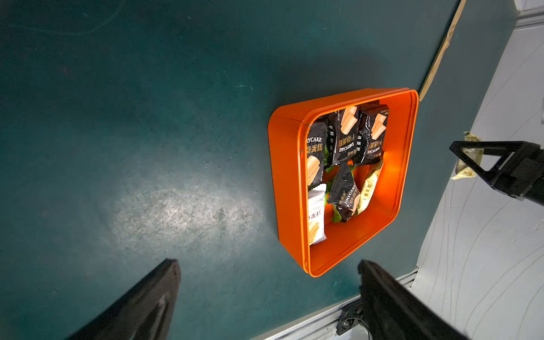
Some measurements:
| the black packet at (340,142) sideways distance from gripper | right 8 centimetres |
